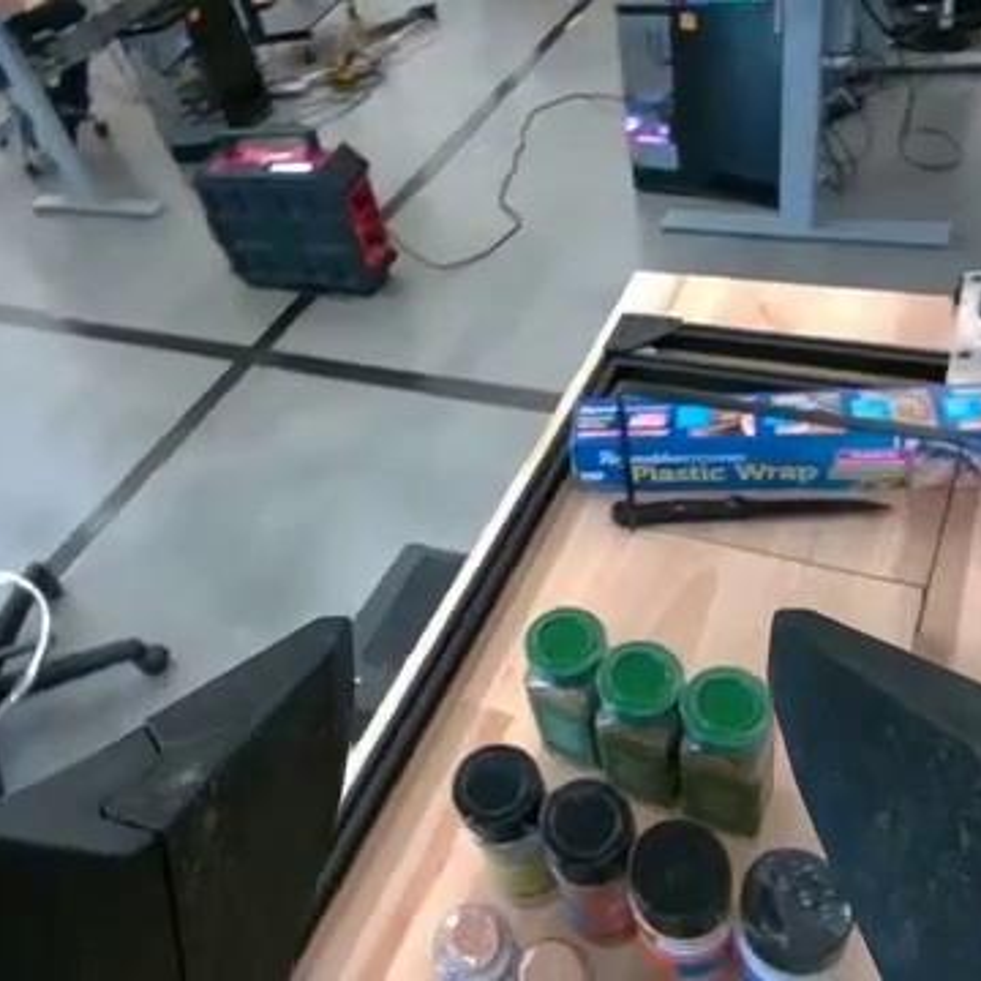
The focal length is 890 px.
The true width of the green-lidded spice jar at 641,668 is 4.2 centimeters.
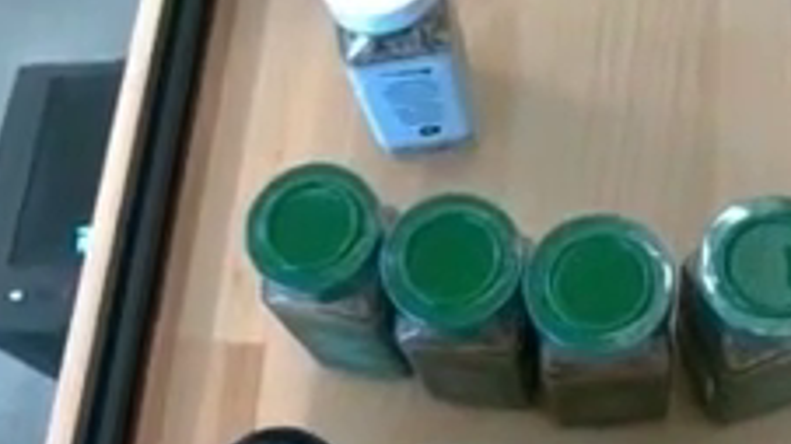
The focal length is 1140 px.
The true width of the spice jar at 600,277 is 4.0 centimeters.
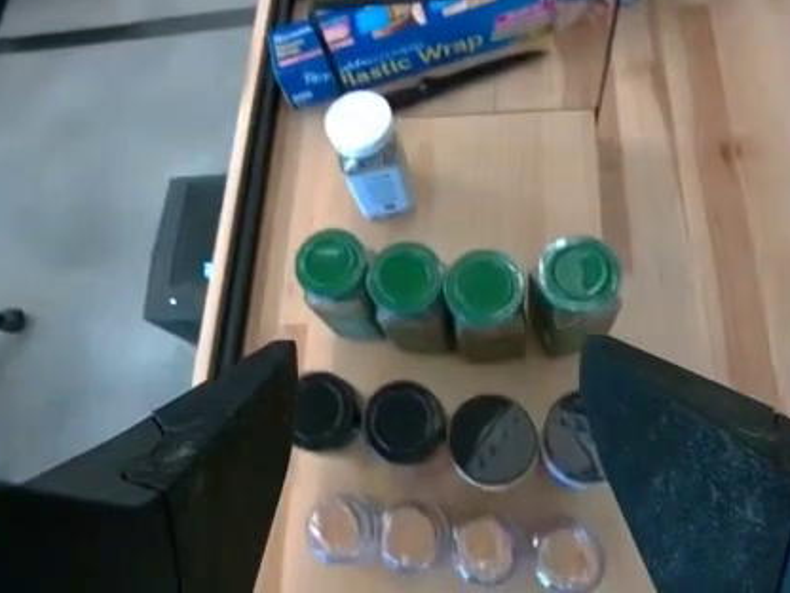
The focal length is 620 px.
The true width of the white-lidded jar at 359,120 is 4.2 centimeters.
